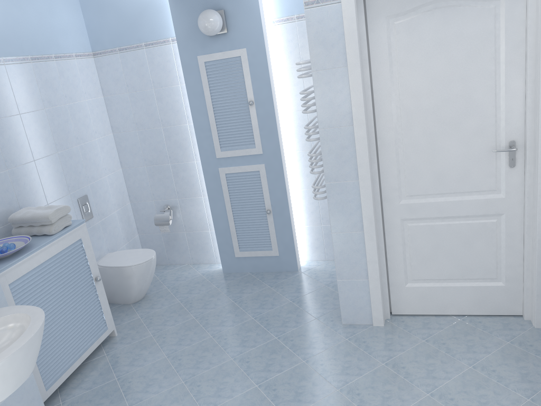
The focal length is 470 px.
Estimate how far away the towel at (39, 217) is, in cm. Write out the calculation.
Edge pixels: (8, 217), (69, 212)
Actual size ≈ 40.0 cm
Apparent size = √((69 - 8)² + (217 - 212)²) = 61 px
Depth = focal length · actual size / apparent size = 470 · 40.0 / 61 = 308.2 cm
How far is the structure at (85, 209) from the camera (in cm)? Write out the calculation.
Edge pixels: (82, 196), (89, 219)
Actual size ≈ 19.9 cm
Apparent size = √((89 - 82)² + (219 - 196)²) = 24 px
Depth = focal length · actual size / apparent size = 470 · 19.9 / 24 = 389.7 cm
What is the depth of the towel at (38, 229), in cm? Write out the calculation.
Edge pixels: (11, 234), (71, 219)
Actual size ≈ 40.7 cm
Apparent size = √((71 - 11)² + (234 - 219)²) = 62 px
Depth = focal length · actual size / apparent size = 470 · 40.7 / 62 = 308.5 cm
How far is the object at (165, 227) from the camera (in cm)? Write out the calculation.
Edge pixels: (170, 216), (166, 232)
Actual size ≈ 15.7 cm
Apparent size = √((170 - 166)² + (232 - 216)²) = 16 px
Depth = focal length · actual size / apparent size = 470 · 15.7 / 16 = 461.2 cm
